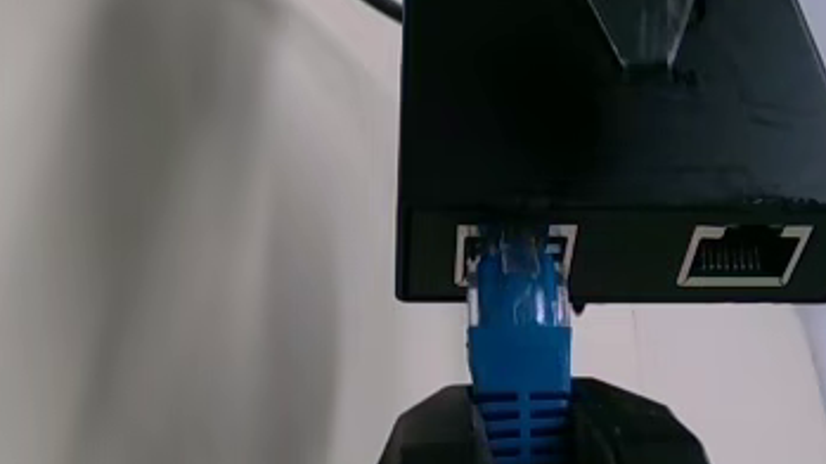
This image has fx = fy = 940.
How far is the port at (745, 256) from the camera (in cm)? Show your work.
True size ~ 1.3 cm
Edge pixels: (685, 256), (801, 256)
Size in the image = 801 - 685 = 116 px
Depth = focal length * true size / size in the image = 940 * 1.3 / 116 = 10.5 cm
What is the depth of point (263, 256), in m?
0.23
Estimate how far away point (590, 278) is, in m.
0.11
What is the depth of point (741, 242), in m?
0.11
